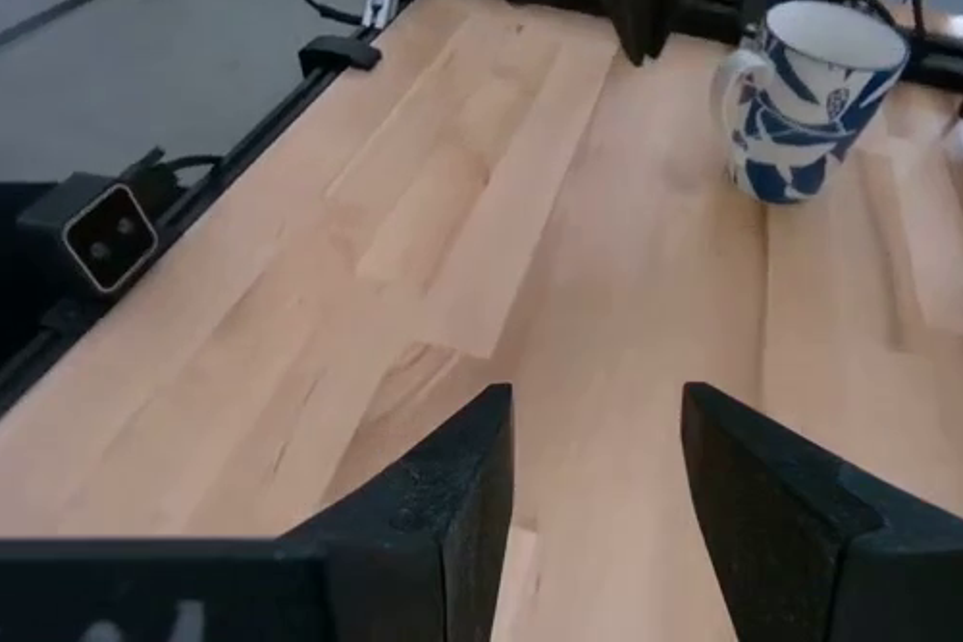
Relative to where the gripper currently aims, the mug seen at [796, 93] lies 5 inches to the right and 2 inches up.
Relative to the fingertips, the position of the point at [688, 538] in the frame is lower.
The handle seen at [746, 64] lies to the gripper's right.
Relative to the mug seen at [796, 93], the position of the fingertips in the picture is lower.
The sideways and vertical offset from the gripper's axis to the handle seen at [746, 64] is 4 inches to the right and 2 inches up.
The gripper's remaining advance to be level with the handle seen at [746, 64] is 12 inches.
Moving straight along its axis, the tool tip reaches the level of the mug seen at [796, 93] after 11 inches.
